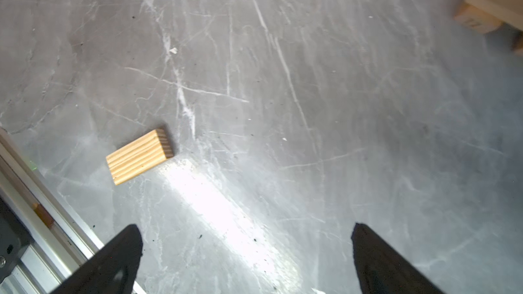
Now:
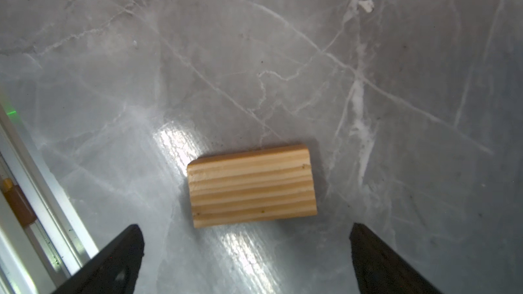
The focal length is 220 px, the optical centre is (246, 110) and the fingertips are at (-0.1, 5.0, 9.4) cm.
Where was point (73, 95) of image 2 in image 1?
[53, 142]
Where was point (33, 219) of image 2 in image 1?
[52, 221]
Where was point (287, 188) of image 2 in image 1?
[150, 151]
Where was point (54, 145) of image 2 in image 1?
[50, 171]
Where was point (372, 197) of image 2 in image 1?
[201, 144]
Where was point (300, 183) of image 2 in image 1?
[154, 146]
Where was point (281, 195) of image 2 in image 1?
[148, 155]
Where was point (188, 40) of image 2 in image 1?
[100, 95]
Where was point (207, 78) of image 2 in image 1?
[113, 111]
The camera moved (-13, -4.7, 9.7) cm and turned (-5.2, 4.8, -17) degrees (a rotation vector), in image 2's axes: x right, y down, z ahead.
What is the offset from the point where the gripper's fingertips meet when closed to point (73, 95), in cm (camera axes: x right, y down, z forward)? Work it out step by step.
Same point in image 1: (53, 142)
Lens distortion: small
With the camera's turn undone = (53, 142) rotated by (5.2, -4.8, 17) degrees = (19, 58)
Shift in x = 19 - 73 = -54 px
Pixels from centre = 19 - 246 = -227 px
Depth = (focal length · move right - pixels from centre · move ahead) / shift = (220 · (-13) - (-227) · 9.7) / (-54) = (-2860 - (-2201.9)) / (-54) = -658.1 / (-54) = 12.2 cm
Right of the camera = (x - centre x) · depth / focal length = (73 - 246) · 12.2 / 220 = -9.6 cm
Down from the camera = (y - centre y) · depth / focal length = (95 - 110) · 12.2 / 220 = -0.8 cm
From the fingertips = (right, down, depth) - fingertips = (-9.6, -0.8, 12.2) - (-0.1, 5.0, 9.4) = (-9.5, -5.8, 2.8) cm
Is that point where the fingertips would close? no
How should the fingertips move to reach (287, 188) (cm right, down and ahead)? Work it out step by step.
Same point in image 1: (150, 151)
Lens distortion: small
With the camera's turn undone = (150, 151) rotated by (5.2, -4.8, 17) degrees = (123, 99)
Shift in x = 123 - 287 = -164 px
Pixels from centre = 123 - 246 = -123 px
Depth = (focal length · move right - pixels from centre · move ahead) / shift = (220 · (-13) - (-123) · 9.7) / (-164) = (-2860 - (-1193.1)) / (-164) = -1666.9 / (-164) = 10.2 cm
Right of the camera ≈ 1.9 cm
Down from the camera ≈ 3.4 cm
From the fingertips = (right, down, depth) - fingertips = (1.9, 3.4, 10.2) - (-0.1, 5.0, 9.4) = (2.0, -1.6, 0.8) cm
Is that point where the fingertips would close? maybe
